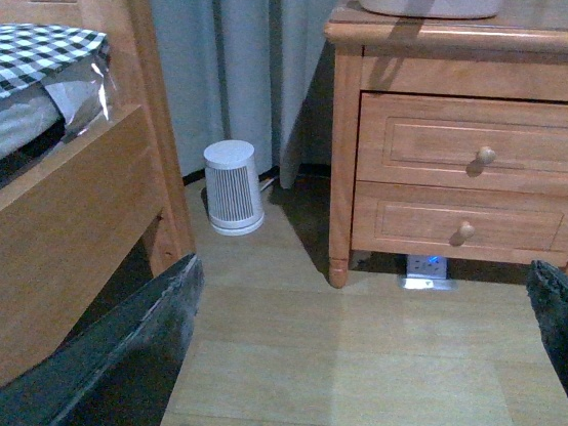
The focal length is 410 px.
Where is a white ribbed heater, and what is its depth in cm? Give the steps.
Pixel: (232, 187)
Edge pixels: (229, 139), (238, 234)
Span in the image = sqrt((238 - 229)**2 + (234 - 139)**2) = 95 px
Physical span ~ 21.7 cm
Depth = focal length * physical span / span in the image = 410 * 21.7 / 95 = 93.7 cm
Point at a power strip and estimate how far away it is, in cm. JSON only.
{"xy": [428, 270], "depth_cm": 81.5}
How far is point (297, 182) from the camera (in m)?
1.134
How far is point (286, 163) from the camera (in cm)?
98.5
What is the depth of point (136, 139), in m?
0.523
